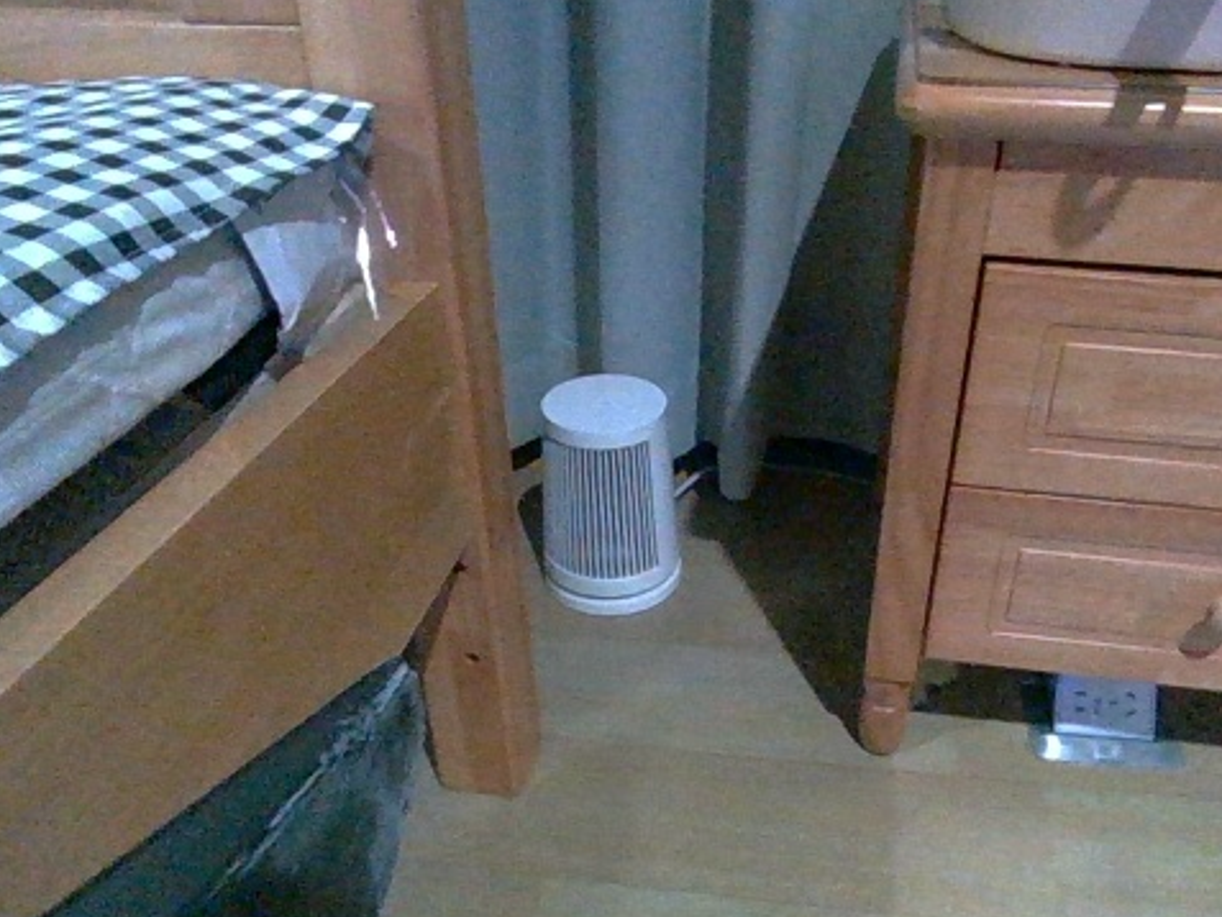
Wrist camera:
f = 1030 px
Which has more distance from the camera: the checked black-and-white cover seen at 70,198 or the small white ribbed bin seen at 611,490?
small white ribbed bin
What is the longest measurement of the small white ribbed bin seen at 611,490 in metres?
0.215
Estimate the distance from the camera to the white power strip seen at 1100,715. In metres, please.
0.788
Estimate, in the real 3D scene, the distance from the small white ribbed bin seen at 611,490 to the white power strip seen at 1100,715. In metres, please.
0.437
width of the small white ribbed bin seen at 611,490 in metres?
0.113
